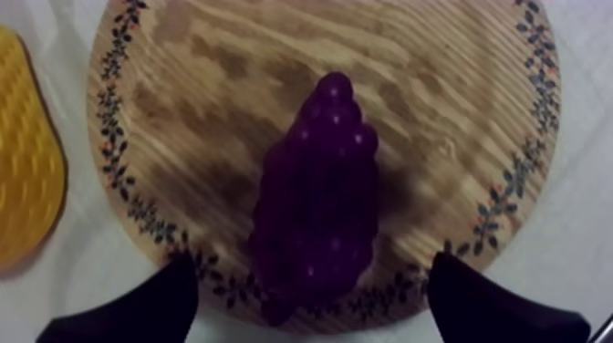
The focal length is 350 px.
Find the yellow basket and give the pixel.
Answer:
(28, 182)

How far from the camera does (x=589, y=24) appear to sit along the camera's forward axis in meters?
0.167

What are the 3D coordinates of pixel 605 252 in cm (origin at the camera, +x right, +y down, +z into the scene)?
(21.8, 5.7, 18.4)

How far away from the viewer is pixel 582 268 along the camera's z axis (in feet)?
0.617

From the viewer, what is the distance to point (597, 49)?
0.169 m

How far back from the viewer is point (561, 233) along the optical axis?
0.618 feet

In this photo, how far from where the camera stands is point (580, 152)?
183mm

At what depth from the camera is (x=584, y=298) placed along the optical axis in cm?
19.0

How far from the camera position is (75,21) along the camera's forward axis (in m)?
0.209

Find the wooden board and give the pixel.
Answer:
[439, 99]

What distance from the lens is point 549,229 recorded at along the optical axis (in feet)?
0.621

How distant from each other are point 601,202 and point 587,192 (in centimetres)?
1.7

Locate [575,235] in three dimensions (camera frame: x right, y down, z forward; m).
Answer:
(0.184, 0.042, 0.187)
